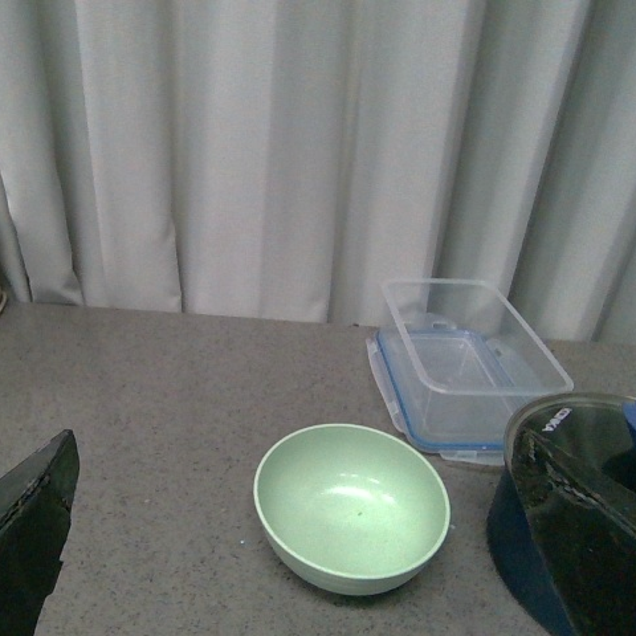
Using the gripper's own axes, the move from the fingertips to the green bowl seen at x=351, y=504 is 7.9 cm to the right, 26.5 cm down and 21.6 cm forward.
